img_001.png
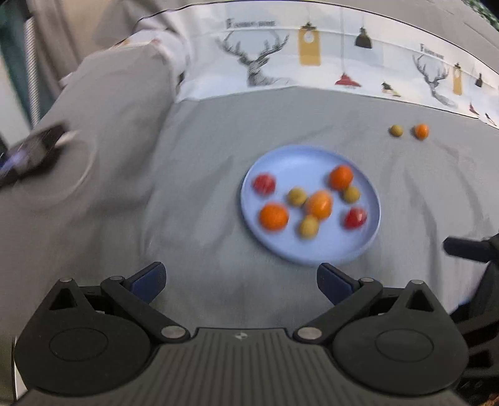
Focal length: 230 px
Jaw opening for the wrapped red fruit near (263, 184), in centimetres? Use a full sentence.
Side to side, the width of the wrapped red fruit near (263, 184) is about 3.2 cm.
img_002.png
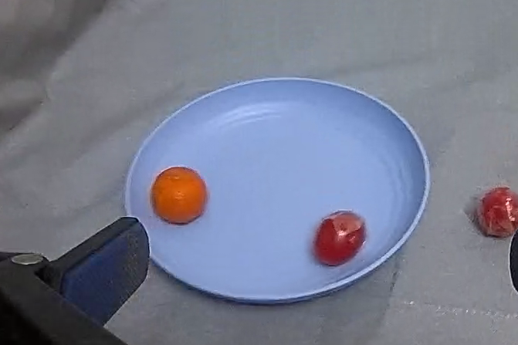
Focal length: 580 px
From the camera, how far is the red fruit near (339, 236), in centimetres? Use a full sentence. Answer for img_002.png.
The z-distance from the camera to the red fruit near (339, 236) is 33.0 cm.
